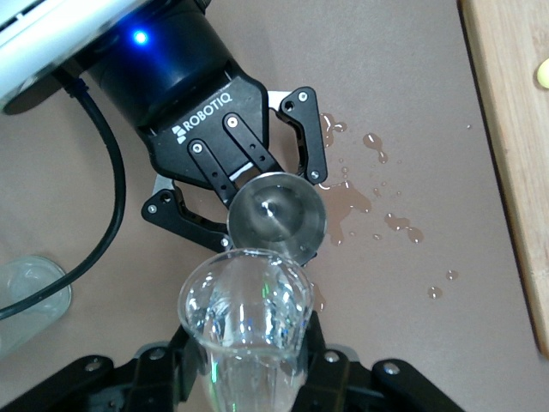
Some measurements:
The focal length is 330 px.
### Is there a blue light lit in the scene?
Yes, there is.

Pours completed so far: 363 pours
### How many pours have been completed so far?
363 pours have been completed so far.

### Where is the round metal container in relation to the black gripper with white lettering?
The metal container is between the fingers of that gripper.

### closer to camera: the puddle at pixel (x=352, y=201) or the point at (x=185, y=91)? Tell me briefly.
the point at (x=185, y=91)

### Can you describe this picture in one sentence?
A black robotic gripper holds a round metal container at the rim of a clear cup, with drops of liquid spilled on the table nearby.

